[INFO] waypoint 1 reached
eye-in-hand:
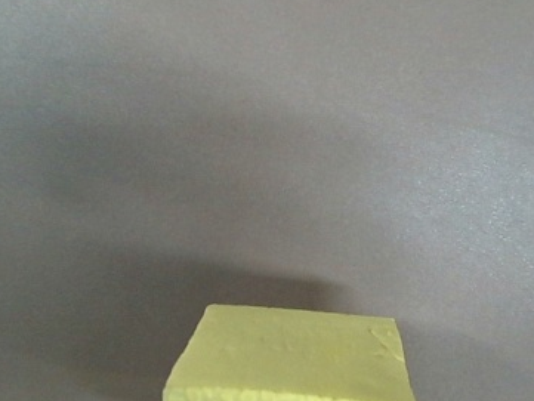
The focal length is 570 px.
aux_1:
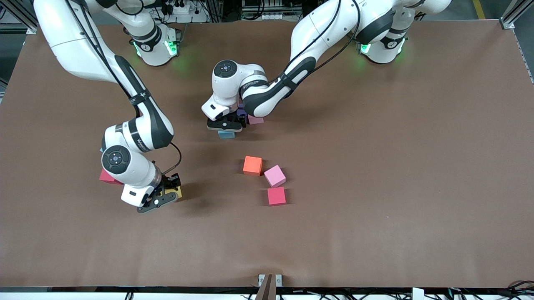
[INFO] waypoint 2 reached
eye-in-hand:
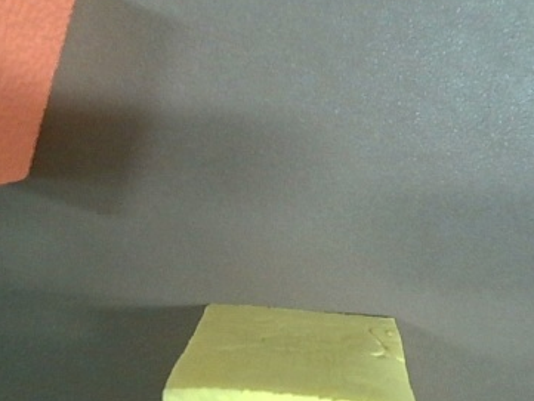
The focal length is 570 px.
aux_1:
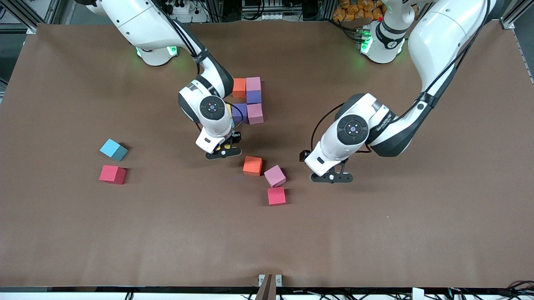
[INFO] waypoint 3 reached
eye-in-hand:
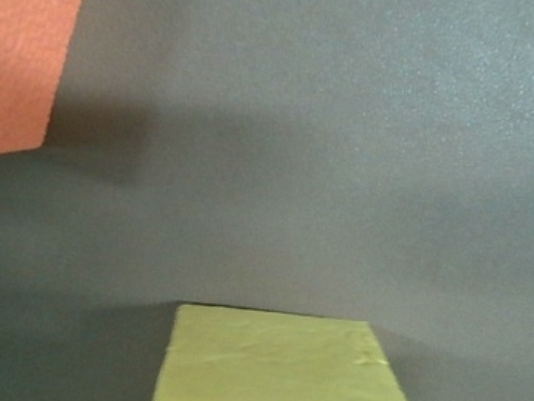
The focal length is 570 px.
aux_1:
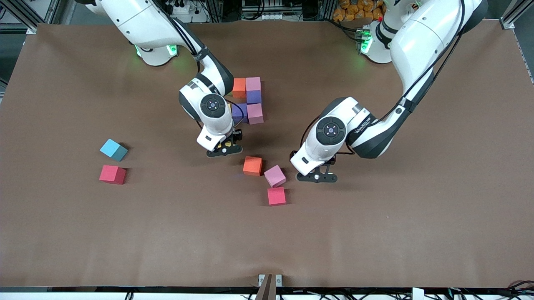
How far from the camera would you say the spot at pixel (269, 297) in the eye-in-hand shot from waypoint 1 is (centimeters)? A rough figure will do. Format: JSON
{"value_cm": 23}

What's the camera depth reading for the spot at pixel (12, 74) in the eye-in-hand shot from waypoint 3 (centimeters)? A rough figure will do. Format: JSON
{"value_cm": 15}

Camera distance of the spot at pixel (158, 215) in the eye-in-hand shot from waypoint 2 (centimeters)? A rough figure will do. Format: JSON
{"value_cm": 18}

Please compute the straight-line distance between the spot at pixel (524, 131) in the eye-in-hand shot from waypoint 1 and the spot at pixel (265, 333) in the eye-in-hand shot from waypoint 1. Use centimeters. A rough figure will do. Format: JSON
{"value_cm": 13}

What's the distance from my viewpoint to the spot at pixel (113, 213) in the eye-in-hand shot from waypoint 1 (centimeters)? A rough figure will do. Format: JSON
{"value_cm": 23}

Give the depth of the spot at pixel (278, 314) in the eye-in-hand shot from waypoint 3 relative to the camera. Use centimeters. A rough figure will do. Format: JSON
{"value_cm": 18}

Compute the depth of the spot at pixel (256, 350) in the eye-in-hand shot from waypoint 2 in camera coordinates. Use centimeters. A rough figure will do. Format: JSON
{"value_cm": 14}

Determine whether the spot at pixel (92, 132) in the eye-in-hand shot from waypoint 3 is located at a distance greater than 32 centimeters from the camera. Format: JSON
{"value": false}

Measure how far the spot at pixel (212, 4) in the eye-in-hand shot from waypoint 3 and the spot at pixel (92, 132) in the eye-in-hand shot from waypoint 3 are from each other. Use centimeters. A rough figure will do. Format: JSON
{"value_cm": 5}

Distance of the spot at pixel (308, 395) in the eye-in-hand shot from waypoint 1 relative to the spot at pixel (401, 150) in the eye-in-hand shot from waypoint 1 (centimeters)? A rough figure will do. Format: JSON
{"value_cm": 12}

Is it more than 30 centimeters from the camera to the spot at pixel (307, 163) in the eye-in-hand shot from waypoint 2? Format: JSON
{"value": false}

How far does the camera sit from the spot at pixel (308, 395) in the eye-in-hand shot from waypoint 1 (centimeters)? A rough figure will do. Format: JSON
{"value_cm": 12}

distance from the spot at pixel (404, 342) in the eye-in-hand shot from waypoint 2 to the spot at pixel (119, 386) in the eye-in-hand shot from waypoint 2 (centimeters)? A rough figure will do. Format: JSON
{"value_cm": 9}

